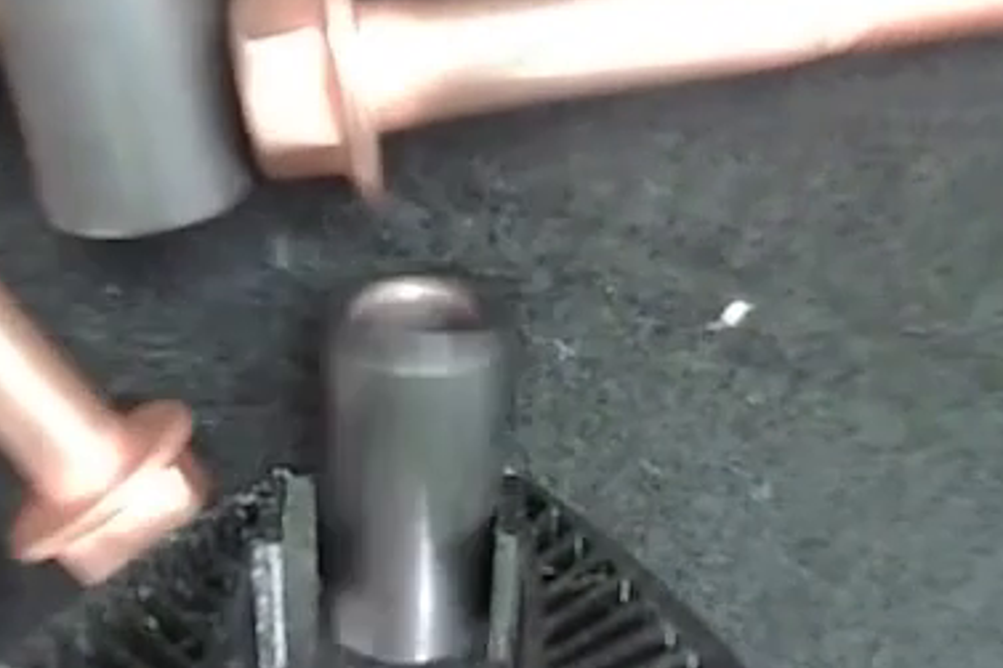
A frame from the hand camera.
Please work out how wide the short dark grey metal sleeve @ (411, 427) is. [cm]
1.8 cm.
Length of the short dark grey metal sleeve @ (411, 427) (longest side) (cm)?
4.0 cm.
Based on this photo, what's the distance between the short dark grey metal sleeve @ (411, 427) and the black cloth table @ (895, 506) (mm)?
59 mm.
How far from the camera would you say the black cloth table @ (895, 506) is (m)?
0.134 m.
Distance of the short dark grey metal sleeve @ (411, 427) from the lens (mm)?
113 mm.
